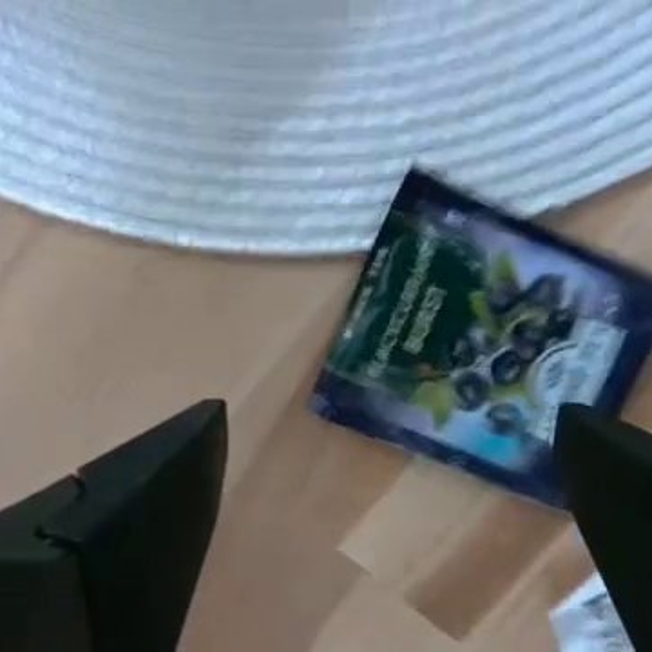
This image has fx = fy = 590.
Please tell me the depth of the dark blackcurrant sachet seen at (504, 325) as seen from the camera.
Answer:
14.6 cm or so.
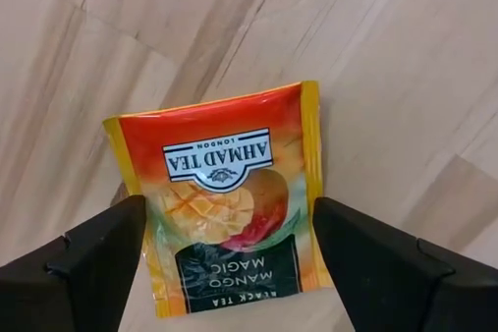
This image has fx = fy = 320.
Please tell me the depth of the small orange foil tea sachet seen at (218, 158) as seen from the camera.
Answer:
9.4 cm or so.
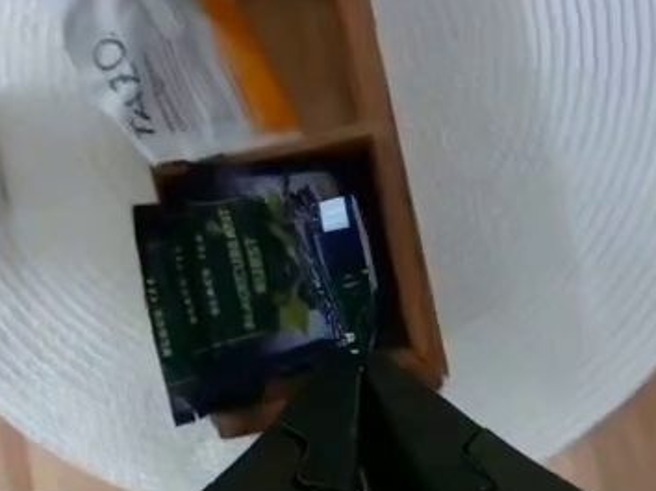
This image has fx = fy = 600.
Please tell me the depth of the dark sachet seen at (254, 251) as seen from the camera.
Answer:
18.3 cm or so.
